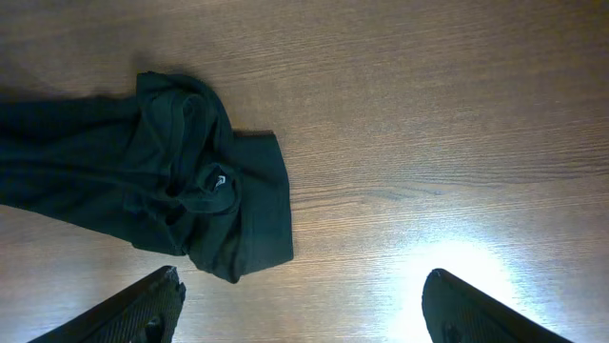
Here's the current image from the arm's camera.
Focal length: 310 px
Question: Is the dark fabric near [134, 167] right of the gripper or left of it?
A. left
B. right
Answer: A.

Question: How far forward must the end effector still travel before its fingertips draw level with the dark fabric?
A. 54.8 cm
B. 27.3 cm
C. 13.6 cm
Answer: B.

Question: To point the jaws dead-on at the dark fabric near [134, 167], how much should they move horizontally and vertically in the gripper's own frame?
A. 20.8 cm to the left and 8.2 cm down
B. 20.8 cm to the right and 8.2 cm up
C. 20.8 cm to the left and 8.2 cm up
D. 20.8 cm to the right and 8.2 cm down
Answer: A.

